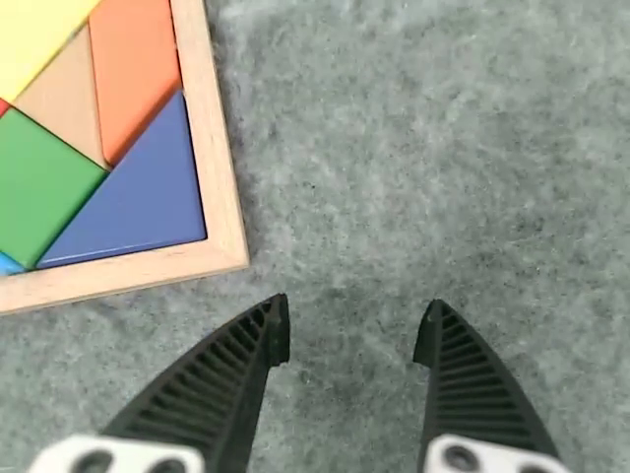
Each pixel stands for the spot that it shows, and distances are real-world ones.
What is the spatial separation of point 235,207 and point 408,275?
0.194 feet

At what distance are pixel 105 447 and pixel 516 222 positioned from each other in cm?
13.2

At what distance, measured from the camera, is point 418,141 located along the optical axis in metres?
0.15

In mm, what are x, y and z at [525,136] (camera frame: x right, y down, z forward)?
(73, -32, 153)

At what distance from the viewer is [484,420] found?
8.3 cm

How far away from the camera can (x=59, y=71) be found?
14.5cm

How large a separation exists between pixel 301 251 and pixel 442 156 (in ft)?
0.19

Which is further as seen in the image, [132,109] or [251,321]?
[132,109]

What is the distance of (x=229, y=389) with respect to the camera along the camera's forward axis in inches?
3.61

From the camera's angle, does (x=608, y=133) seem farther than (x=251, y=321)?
Yes

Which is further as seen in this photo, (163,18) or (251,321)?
(163,18)

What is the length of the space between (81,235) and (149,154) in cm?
3.2

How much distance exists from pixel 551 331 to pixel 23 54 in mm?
193

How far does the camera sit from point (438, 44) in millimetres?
157

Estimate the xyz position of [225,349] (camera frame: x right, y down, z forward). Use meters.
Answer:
(-0.019, 0.027, 0.102)

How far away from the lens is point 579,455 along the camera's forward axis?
0.457 ft

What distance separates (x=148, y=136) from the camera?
14.4 cm

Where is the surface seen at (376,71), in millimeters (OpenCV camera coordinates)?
(23, -55, 155)

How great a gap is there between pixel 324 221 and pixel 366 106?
42 mm

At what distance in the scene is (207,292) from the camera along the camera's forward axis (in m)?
0.14

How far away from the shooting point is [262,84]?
6.00 inches
